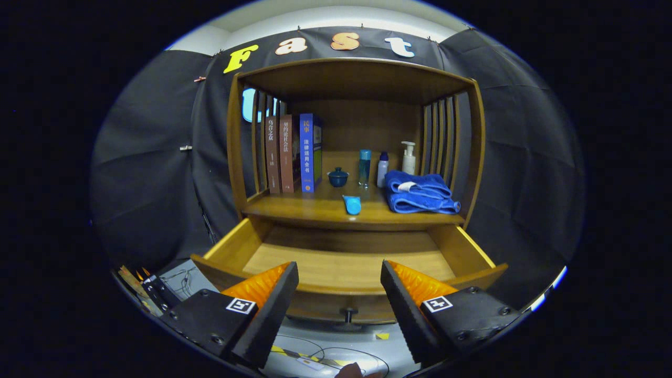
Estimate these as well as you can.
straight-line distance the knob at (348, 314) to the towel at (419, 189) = 34 centimetres
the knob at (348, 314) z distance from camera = 20 centimetres
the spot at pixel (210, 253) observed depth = 23 centimetres
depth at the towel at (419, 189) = 38 centimetres
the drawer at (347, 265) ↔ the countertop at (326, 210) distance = 15 centimetres
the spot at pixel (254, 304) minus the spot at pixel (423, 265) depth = -27 centimetres
